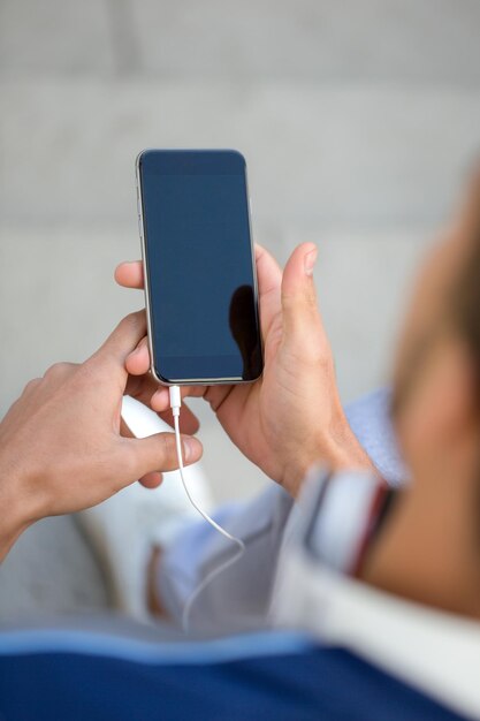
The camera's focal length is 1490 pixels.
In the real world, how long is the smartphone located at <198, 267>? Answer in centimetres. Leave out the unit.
14.0

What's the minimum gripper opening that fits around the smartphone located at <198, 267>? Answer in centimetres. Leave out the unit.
6.5

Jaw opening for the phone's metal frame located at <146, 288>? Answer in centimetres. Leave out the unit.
6.5

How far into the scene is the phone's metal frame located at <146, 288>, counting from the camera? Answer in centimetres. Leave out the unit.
88.1

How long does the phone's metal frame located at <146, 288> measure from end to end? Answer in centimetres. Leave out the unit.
14.1

